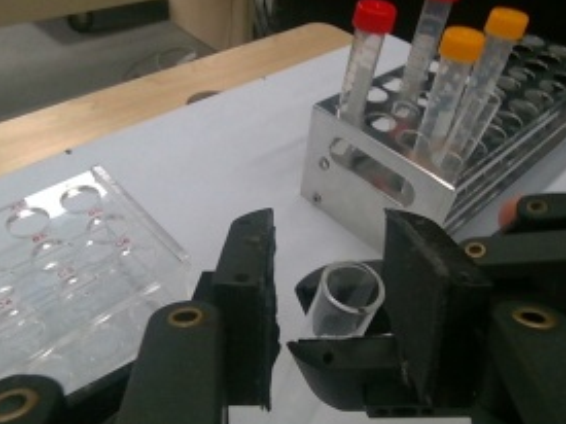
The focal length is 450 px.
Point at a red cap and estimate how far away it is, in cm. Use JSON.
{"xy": [369, 15], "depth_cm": 23.0}
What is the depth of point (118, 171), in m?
0.33
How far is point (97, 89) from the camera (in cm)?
170.2
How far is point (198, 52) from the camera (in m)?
1.98
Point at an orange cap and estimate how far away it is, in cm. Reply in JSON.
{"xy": [462, 46], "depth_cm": 22.6}
